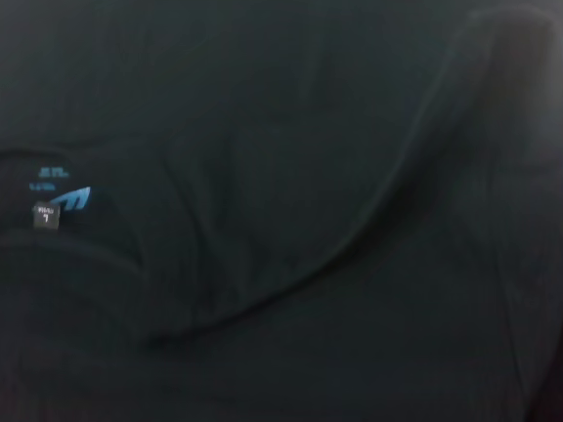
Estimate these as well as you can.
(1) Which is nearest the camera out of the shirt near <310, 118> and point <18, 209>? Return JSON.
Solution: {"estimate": "shirt near <310, 118>"}
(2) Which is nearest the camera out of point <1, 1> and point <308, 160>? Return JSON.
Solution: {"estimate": "point <308, 160>"}
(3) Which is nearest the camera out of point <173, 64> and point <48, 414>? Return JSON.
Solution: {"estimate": "point <48, 414>"}
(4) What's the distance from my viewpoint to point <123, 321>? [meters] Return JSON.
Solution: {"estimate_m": 0.281}
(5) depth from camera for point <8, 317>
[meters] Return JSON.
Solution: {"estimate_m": 0.310}
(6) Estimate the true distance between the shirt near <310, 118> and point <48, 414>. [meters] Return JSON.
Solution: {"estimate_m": 0.185}
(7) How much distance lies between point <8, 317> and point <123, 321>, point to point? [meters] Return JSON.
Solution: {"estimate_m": 0.073}
